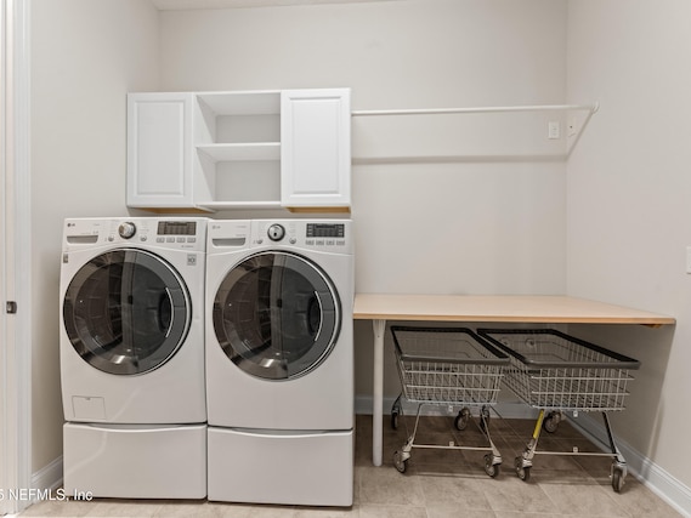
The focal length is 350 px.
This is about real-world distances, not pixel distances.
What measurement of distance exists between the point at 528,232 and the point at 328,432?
6.01 ft

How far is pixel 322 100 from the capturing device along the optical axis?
6.98 feet

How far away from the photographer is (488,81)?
94.4 inches

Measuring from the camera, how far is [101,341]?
5.18 ft

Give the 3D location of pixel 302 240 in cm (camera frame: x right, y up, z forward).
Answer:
(-19, 8, 155)

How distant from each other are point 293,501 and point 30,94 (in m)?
2.11

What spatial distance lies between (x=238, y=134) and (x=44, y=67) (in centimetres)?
109

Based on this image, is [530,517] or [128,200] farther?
[128,200]

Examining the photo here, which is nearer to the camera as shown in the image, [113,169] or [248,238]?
[248,238]

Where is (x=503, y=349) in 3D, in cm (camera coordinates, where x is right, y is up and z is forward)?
(84, -48, 186)

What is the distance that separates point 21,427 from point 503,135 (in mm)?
3037

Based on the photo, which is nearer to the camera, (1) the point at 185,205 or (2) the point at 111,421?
(2) the point at 111,421

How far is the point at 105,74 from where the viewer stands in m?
2.01

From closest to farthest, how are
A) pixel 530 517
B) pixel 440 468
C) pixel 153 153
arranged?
pixel 530 517 < pixel 440 468 < pixel 153 153

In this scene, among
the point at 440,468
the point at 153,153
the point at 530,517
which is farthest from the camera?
the point at 153,153

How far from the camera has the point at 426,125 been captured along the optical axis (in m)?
2.42

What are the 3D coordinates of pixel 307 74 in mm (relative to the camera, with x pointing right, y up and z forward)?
(-265, 1303, 2483)

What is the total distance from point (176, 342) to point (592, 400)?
1963 mm

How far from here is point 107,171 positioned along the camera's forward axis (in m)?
2.03

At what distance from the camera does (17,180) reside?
4.89 feet

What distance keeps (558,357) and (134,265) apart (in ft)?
7.96

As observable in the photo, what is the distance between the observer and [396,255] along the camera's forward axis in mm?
2440

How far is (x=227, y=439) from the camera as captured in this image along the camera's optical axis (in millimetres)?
1559
